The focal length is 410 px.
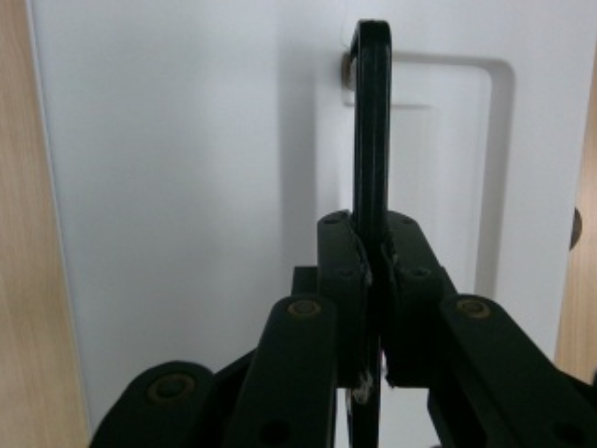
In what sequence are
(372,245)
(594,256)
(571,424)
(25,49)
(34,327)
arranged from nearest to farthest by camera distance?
1. (571,424)
2. (372,245)
3. (25,49)
4. (34,327)
5. (594,256)

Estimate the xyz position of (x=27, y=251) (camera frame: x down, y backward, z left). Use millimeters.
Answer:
(18, -281, 178)

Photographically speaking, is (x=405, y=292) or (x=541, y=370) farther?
(x=405, y=292)

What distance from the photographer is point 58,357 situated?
0.961 feet

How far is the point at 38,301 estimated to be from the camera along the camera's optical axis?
0.29 m

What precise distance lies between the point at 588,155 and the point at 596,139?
0.02 metres

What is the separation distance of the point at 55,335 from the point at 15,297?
3.5 centimetres

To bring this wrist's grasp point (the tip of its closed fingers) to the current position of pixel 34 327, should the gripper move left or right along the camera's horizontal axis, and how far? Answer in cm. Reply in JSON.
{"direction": "left", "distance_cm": 19.6}

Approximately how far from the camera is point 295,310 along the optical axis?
0.07 metres

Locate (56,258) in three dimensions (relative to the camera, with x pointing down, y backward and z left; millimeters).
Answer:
(23, -284, 161)

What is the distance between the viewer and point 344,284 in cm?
7.9

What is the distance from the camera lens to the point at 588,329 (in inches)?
14.21

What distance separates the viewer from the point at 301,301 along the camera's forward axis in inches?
3.00

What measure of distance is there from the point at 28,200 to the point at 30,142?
37mm

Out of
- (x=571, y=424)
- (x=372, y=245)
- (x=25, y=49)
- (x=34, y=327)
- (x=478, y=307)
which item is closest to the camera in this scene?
(x=571, y=424)

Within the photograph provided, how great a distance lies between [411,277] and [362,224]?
21 mm

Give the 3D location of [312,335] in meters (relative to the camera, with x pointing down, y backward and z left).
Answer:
(0.018, -0.067, -0.002)

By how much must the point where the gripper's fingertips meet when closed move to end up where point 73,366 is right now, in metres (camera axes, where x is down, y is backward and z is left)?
(0.093, -0.184, 0.174)

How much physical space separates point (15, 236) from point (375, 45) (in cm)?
28.2

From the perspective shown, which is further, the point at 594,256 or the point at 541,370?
the point at 594,256

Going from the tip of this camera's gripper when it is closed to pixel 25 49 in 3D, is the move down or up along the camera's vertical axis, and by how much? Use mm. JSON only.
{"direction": "up", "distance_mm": 115}

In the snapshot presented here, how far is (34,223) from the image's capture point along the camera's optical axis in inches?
11.00

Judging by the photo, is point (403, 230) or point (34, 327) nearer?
point (403, 230)

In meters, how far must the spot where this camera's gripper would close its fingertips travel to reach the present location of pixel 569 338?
0.36

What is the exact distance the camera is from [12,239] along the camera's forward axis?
27.9 centimetres

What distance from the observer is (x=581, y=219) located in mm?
344
